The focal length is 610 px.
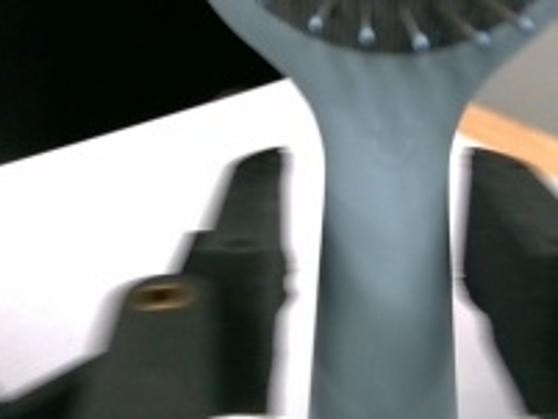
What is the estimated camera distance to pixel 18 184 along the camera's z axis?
0.436m

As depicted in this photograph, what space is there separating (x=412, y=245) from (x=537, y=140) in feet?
1.611

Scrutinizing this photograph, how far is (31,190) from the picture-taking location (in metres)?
0.429

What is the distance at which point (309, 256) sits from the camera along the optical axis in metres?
0.369

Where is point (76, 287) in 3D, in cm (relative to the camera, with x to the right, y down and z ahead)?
(-11.1, 4.2, 34.9)

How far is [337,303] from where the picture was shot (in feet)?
0.292

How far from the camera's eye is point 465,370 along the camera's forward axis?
11.61 inches

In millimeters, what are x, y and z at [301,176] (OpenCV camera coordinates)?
(17, -25, 443)

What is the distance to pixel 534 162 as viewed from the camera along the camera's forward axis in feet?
1.606

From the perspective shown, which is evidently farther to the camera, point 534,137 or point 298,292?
point 534,137

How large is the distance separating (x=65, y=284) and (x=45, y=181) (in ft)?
0.383

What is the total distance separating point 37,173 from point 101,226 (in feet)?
0.290

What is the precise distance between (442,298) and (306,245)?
0.289 metres

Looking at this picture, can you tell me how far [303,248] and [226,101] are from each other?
220mm

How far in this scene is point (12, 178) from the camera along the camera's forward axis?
0.443m

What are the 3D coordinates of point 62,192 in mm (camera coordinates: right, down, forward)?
(-148, -12, 427)

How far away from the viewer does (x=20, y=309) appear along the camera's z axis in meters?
0.334

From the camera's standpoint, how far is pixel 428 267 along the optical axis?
0.087m

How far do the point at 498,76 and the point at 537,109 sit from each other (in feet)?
0.467
